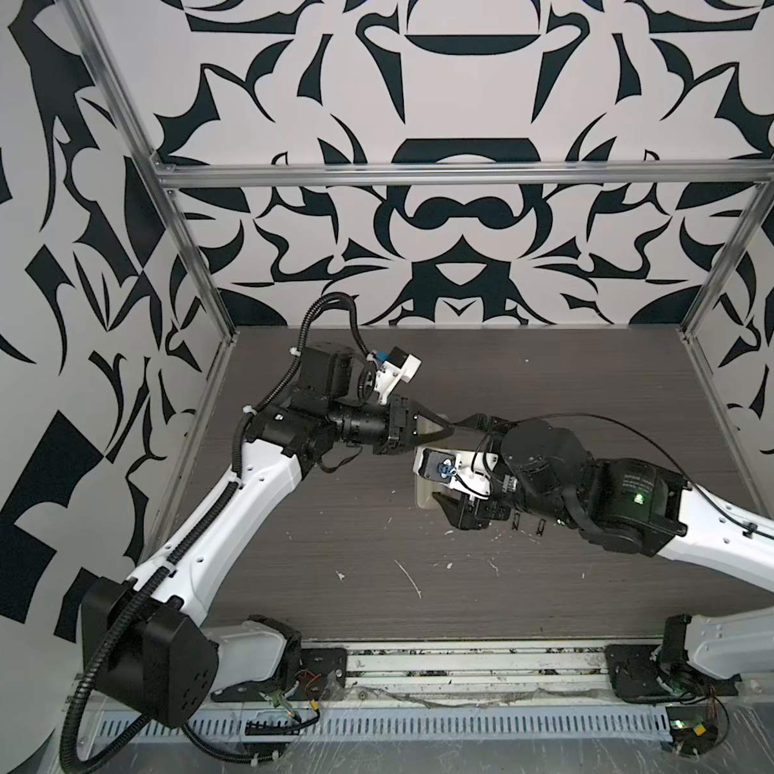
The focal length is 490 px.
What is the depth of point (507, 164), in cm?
97.7
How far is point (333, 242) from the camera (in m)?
1.089
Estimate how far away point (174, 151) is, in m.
0.934
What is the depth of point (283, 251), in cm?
110.7
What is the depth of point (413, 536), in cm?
89.6
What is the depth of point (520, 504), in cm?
52.7
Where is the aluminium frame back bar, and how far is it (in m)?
(175, 176), 0.942 m
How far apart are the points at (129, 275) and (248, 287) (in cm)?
30.1
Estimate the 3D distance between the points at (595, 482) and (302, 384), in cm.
35.5
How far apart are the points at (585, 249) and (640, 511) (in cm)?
79.9
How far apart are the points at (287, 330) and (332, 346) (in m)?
0.696
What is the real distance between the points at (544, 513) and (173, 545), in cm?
35.3
